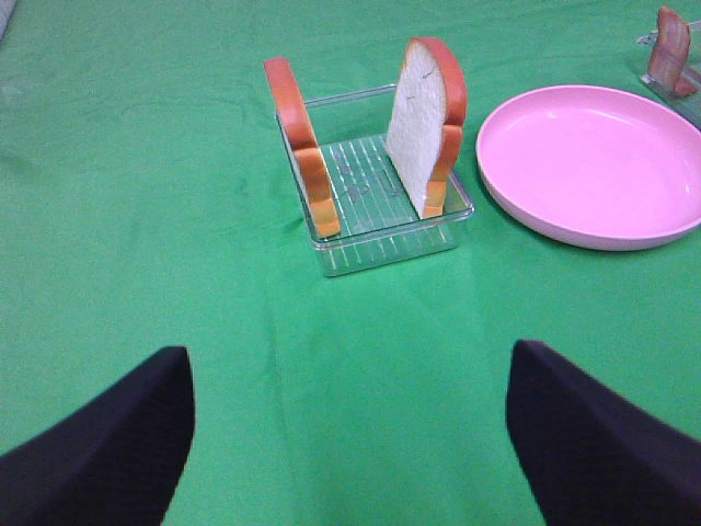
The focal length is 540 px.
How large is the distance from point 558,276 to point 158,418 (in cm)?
39.7

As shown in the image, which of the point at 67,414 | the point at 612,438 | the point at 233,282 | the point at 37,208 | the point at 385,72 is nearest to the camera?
the point at 612,438

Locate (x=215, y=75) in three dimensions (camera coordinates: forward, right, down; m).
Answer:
(0.662, -0.162, -0.200)

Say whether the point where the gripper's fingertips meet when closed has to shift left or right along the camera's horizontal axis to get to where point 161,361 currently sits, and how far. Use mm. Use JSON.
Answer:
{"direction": "left", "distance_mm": 37}

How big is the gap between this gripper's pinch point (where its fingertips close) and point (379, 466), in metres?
0.255

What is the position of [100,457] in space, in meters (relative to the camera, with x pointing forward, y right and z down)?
(0.079, -0.036, 0.032)

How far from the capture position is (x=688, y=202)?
18.72 inches

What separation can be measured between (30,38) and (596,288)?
76.4cm

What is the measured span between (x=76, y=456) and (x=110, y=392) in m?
0.019

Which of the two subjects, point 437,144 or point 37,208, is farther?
point 37,208

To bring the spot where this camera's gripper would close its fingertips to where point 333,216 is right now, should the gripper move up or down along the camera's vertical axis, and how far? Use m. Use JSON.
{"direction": "up", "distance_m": 0.051}

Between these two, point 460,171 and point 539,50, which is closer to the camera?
point 460,171

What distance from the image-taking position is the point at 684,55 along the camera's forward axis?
1.811 feet

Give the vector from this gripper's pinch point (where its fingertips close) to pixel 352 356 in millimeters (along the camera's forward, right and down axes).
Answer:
(279, 3, 55)

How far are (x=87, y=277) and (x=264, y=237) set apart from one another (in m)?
0.152

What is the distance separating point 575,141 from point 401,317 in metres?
0.271

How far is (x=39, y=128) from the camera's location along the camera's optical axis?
23.75 inches

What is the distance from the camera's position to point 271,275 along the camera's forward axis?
1.489 feet

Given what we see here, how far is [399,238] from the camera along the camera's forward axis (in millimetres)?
464

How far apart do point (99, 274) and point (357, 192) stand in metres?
0.239

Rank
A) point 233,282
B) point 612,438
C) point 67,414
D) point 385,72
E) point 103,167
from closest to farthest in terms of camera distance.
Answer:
point 612,438, point 67,414, point 233,282, point 103,167, point 385,72

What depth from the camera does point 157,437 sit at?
0.100 meters

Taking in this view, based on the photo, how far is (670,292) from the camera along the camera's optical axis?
1.400 feet

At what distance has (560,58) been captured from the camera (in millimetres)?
653

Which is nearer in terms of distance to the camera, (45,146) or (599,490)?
(599,490)

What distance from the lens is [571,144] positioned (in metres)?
0.540

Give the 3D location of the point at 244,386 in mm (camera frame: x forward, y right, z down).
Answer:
(389, -74, 106)
